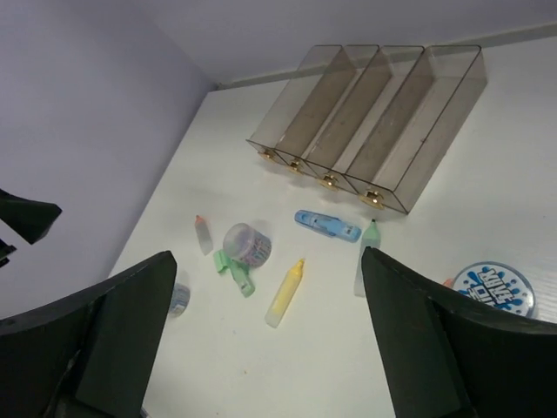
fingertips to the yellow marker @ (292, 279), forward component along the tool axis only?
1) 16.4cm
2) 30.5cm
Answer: 1
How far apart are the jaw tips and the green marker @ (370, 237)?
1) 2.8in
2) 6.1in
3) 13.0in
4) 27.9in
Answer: 3
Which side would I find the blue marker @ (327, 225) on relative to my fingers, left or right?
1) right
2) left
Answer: 1
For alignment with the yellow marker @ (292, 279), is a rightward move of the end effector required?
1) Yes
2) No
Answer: 1
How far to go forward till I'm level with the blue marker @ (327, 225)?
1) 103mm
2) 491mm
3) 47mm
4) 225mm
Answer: 4
